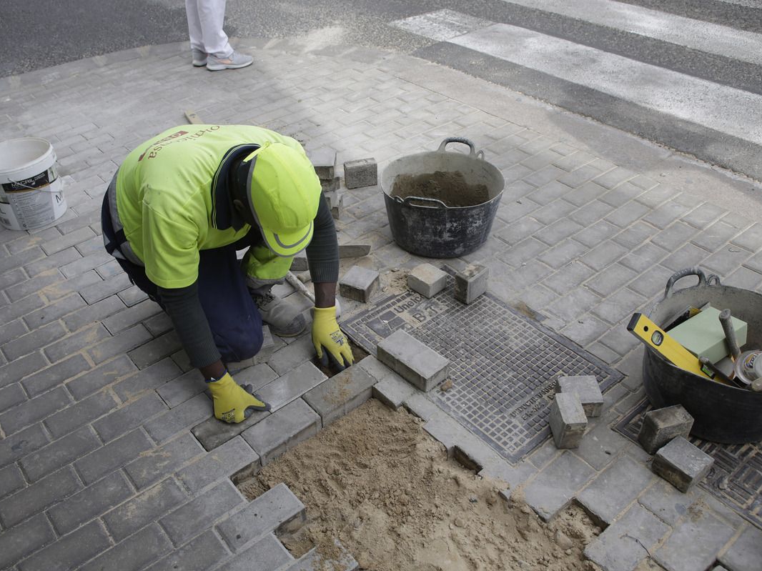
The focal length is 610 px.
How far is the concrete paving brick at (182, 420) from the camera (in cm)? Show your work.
Endpoints: (150, 436), (208, 396)
Real span: about 38.9 cm
Apparent span = sqrt((208 - 150)^2 + (436 - 396)^2) = 70 px
Distance from the camera = focal length * real span / apparent span = 610 * 38.9 / 70 = 339.0 cm
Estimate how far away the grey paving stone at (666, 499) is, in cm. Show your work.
Endpoints: (649, 488), (686, 513)
Real span: about 21.7 cm
Apparent span = sqrt((686 - 649)^2 + (513 - 488)^2) = 45 px
Distance from the camera = focal length * real span / apparent span = 610 * 21.7 / 45 = 294.2 cm
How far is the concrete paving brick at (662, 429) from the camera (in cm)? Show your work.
Endpoints: (637, 441), (690, 415)
Real span: about 29.4 cm
Apparent span = sqrt((690 - 637)^2 + (441 - 415)^2) = 59 px
Distance from the camera = focal length * real span / apparent span = 610 * 29.4 / 59 = 304.0 cm
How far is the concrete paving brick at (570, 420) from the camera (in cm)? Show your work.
Endpoints: (568, 392), (568, 449)
Real span: about 29.2 cm
Apparent span = 449 - 392 = 57 px
Distance from the camera = focal length * real span / apparent span = 610 * 29.2 / 57 = 312.5 cm
